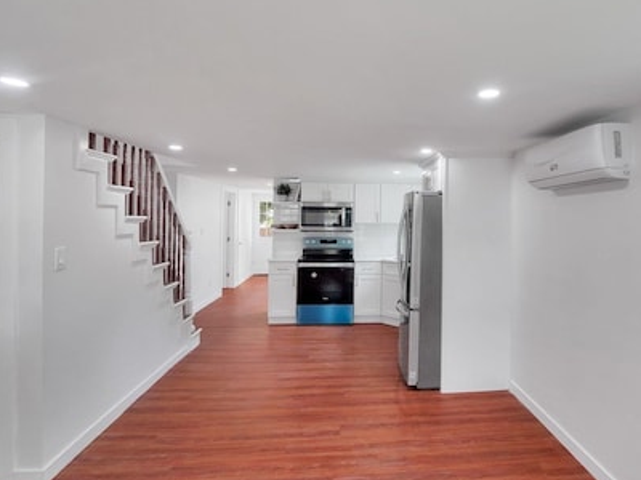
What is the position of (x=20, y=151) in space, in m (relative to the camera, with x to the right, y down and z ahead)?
(-1.64, -0.50, 2.46)

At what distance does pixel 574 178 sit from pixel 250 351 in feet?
12.6

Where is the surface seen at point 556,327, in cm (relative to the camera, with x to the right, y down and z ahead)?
(171, 63, 251)

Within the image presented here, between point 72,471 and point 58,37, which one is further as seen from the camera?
point 72,471

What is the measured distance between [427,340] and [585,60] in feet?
8.67

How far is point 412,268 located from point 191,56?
99.2 inches

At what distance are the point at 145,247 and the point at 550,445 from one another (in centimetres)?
352

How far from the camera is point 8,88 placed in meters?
2.04

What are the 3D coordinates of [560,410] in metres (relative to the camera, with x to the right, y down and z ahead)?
(1.70, 1.21, 2.46)

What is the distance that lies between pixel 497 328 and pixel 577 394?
1.02 meters

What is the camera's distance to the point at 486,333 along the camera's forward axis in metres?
3.27

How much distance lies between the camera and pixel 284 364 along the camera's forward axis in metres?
4.22

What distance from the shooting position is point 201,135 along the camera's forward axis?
9.58 feet

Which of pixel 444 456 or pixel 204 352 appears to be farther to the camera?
pixel 204 352

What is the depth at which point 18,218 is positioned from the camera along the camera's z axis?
97.2 inches

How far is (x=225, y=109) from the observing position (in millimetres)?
2216

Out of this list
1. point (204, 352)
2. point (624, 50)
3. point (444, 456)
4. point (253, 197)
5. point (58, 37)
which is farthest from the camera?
point (253, 197)

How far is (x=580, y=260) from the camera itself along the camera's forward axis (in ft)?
7.33

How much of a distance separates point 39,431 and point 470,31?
3.02 metres

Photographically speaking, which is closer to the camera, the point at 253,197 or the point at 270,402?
the point at 270,402

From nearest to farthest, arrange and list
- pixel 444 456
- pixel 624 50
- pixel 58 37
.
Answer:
pixel 624 50 → pixel 58 37 → pixel 444 456

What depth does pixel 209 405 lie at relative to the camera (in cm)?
332

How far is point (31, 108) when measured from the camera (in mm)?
2344
